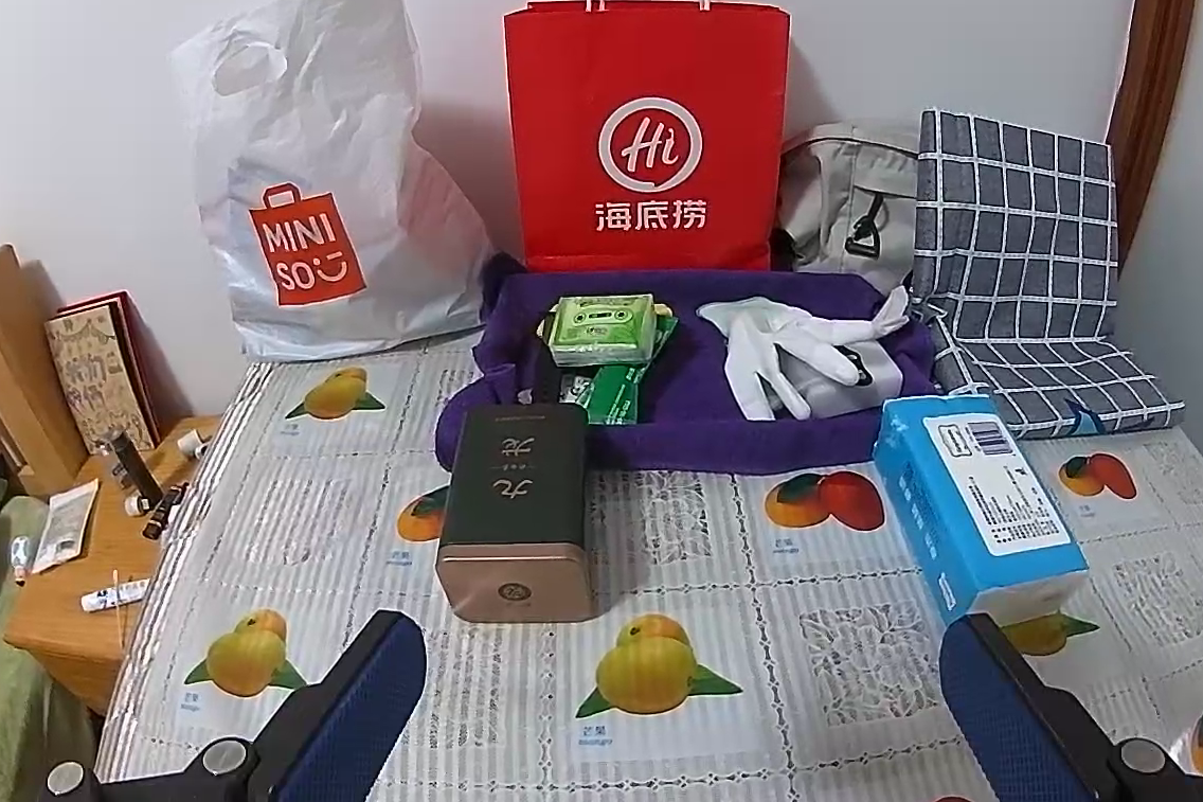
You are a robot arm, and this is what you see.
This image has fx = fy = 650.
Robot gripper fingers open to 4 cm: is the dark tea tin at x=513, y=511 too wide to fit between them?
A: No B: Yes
B
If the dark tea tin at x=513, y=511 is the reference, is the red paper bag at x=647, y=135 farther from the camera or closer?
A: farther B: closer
A
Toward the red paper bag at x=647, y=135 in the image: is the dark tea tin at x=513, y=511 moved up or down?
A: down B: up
B
